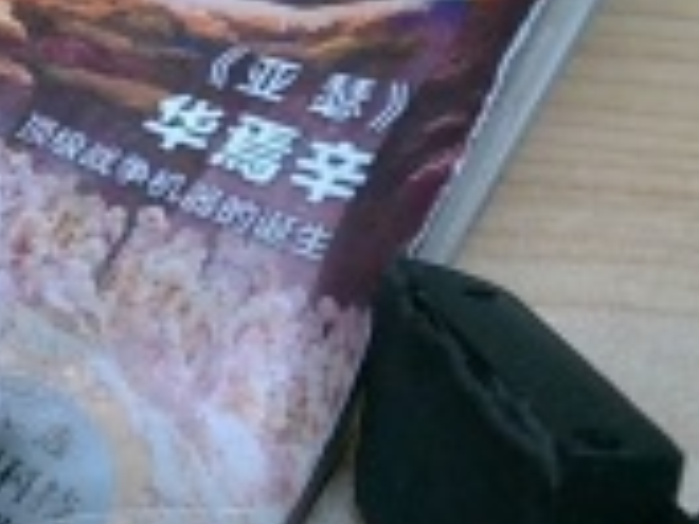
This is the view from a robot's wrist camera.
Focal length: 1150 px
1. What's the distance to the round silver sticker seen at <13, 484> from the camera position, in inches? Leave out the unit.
3.6
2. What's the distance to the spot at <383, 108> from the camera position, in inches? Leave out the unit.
4.5
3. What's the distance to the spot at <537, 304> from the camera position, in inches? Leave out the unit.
4.8
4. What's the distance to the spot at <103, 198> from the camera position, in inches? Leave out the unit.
4.2
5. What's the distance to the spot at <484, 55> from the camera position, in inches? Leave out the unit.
4.6
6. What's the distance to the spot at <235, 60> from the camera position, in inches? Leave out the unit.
4.7
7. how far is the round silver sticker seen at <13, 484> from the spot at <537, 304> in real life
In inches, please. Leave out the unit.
2.2
